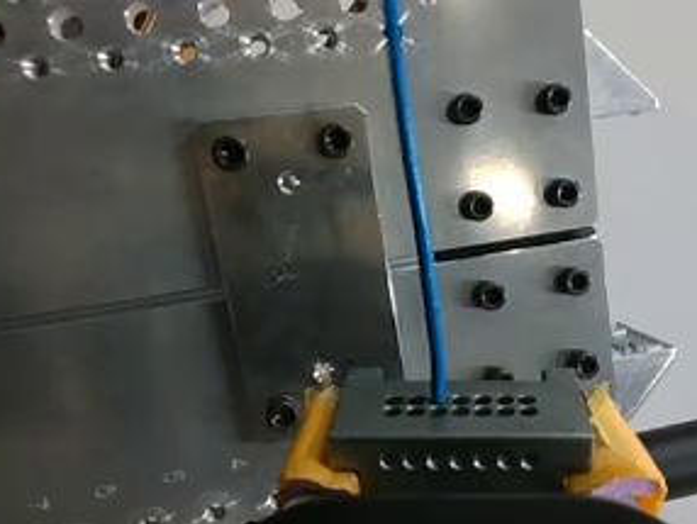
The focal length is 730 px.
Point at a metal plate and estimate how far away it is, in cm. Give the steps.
Position in the image: (293, 210)
Edge pixels: (276, 117), (313, 370)
Span in pixels = √((313 - 276)² + (370 - 117)²) = 256 px
Physical span ≈ 7.7 cm
Depth = focal length · physical span / span in pixels = 730 · 7.7 / 256 = 22.0 cm
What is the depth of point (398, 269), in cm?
23.4
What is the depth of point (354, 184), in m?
0.22
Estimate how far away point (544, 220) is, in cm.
24.4
